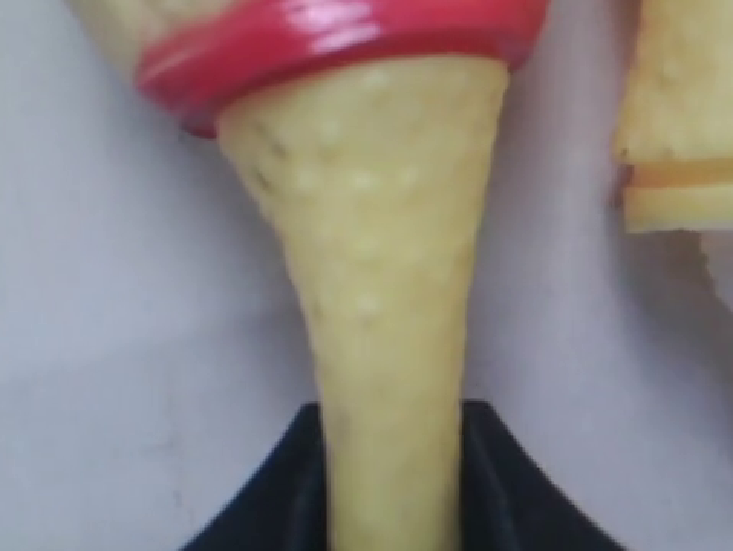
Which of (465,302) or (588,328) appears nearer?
(465,302)

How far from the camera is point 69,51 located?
0.13 m

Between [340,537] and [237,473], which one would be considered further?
[237,473]

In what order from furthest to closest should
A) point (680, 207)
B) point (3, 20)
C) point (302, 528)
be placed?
1. point (3, 20)
2. point (680, 207)
3. point (302, 528)

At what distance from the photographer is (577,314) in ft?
0.44

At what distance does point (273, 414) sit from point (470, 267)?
5.6 cm

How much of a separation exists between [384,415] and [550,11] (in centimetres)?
8.0

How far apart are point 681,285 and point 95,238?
0.338ft

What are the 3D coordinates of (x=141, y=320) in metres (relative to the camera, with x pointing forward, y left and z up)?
(0.134, 0.039, -0.008)

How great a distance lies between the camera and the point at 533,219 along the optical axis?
0.433ft

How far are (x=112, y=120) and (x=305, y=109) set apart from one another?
0.207 feet

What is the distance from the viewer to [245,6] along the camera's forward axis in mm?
79

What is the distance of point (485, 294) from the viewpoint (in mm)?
133

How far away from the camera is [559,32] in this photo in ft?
0.42

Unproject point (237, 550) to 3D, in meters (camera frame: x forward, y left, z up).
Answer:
(0.078, 0.013, -0.028)

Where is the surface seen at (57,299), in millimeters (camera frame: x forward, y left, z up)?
(134, 54, -4)

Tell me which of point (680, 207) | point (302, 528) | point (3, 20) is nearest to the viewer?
point (302, 528)

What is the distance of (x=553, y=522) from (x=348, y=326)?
3.1 centimetres

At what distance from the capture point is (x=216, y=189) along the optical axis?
0.434ft

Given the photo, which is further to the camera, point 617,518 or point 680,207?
point 617,518

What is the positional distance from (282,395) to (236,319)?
0.02 m

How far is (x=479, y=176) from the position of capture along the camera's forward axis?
92mm

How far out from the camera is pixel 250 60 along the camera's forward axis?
80 millimetres
